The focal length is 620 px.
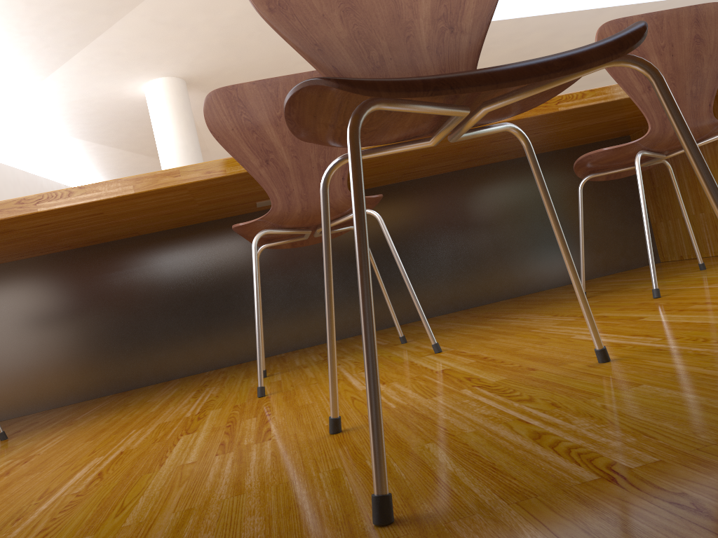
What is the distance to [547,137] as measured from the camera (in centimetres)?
223

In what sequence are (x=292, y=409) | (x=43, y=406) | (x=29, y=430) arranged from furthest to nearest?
(x=43, y=406) → (x=29, y=430) → (x=292, y=409)

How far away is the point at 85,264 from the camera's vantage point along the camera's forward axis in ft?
7.55

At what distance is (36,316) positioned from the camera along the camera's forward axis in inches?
89.3

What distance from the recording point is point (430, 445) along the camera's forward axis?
27.2 inches

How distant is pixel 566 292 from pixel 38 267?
192 cm

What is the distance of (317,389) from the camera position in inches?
50.4

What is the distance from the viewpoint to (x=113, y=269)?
2314mm

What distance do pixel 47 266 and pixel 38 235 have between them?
44cm

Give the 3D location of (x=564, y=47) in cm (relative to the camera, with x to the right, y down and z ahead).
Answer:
(256, -276, 776)

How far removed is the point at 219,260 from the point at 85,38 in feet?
12.8

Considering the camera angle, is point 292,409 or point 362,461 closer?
point 362,461

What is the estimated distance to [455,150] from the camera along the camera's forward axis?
2.07 metres

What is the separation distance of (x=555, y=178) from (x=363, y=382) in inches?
66.2

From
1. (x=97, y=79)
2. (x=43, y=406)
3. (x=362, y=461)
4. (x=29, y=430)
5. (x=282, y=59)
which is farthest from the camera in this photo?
(x=282, y=59)

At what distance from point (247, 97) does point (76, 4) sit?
416 centimetres

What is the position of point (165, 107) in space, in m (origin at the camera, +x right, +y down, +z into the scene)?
(-1.95, -1.63, 6.28)

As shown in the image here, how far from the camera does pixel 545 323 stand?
1.50m

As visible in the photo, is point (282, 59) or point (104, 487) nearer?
point (104, 487)

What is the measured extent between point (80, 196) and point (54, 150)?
689 centimetres

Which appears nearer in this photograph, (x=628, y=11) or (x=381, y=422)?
(x=381, y=422)

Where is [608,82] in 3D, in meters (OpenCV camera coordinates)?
(3.85, -2.88, 9.60)

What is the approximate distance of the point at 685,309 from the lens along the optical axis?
1238 millimetres
